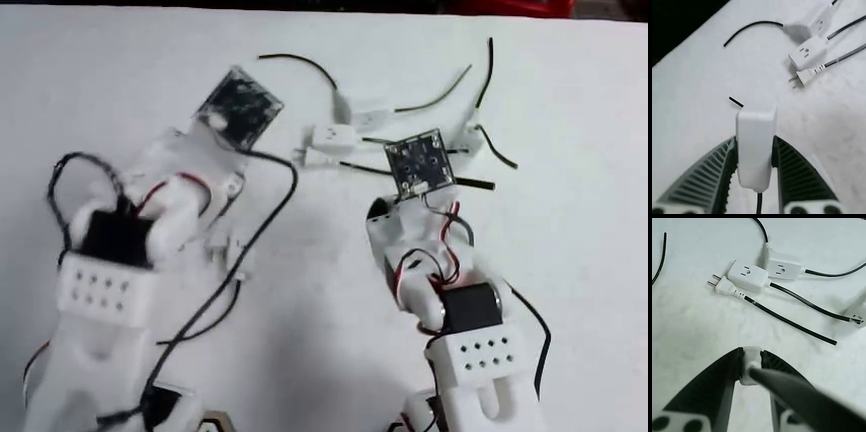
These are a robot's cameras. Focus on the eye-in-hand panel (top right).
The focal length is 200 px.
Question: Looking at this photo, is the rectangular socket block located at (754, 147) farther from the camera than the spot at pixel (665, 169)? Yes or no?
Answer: no

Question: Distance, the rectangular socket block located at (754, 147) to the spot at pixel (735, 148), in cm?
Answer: 1.2 centimeters or so.

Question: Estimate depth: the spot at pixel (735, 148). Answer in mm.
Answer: That's 119 millimeters.

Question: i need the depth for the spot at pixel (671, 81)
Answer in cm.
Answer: Estimated at 32.2 centimeters.

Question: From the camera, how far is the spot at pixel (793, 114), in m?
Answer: 0.259 meters, roughly.

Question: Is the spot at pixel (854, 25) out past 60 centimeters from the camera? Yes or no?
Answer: no

